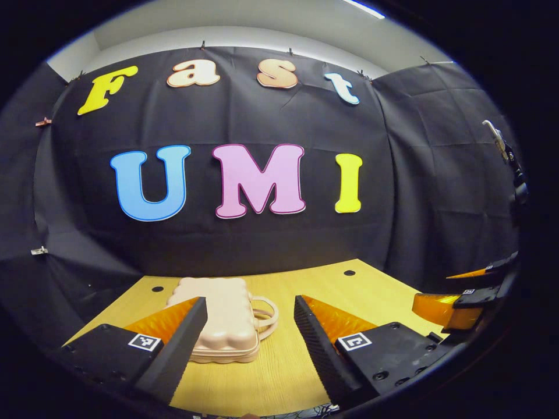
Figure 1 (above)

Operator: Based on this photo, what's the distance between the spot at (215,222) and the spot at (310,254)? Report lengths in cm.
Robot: 44.7 cm
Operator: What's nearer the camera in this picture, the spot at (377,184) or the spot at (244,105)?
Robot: the spot at (244,105)
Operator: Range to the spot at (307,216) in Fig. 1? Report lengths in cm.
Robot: 76.8 cm
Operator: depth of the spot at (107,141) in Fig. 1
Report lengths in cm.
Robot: 45.4 cm
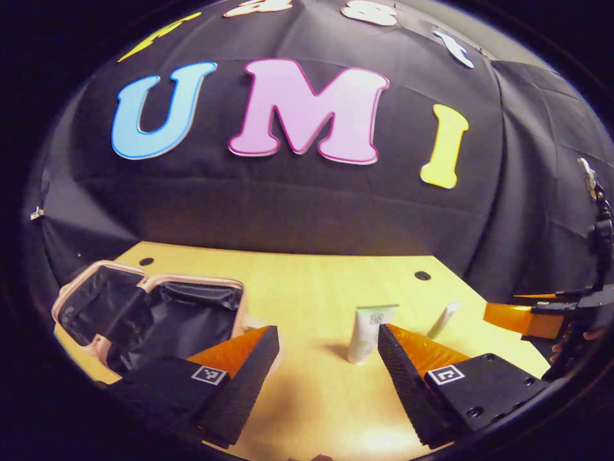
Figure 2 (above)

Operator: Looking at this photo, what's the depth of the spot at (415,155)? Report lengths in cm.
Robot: 38.7 cm
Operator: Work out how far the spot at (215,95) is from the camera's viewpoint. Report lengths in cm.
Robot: 29.3 cm
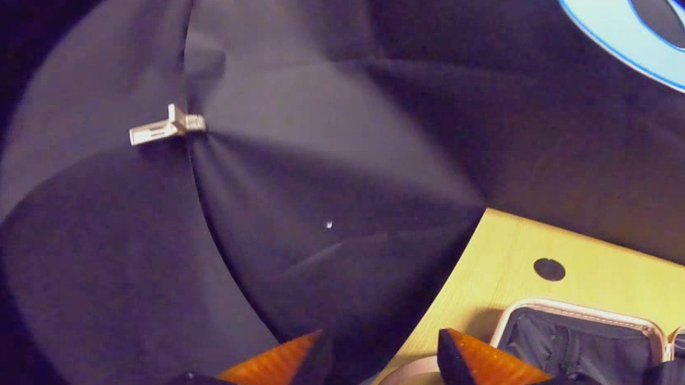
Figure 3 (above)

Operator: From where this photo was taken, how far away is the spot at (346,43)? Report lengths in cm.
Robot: 27.0 cm
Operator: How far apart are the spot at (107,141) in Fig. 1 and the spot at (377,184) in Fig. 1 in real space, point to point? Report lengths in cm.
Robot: 125.9 cm
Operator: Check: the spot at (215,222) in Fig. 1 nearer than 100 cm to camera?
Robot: yes
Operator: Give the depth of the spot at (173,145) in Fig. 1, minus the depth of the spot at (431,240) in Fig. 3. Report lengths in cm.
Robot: 20.9 cm
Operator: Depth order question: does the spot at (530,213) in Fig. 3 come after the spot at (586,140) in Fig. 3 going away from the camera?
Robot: yes
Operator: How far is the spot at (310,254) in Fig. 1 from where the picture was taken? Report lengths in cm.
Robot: 81.5 cm
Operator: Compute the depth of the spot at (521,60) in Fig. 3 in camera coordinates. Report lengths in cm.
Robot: 18.4 cm
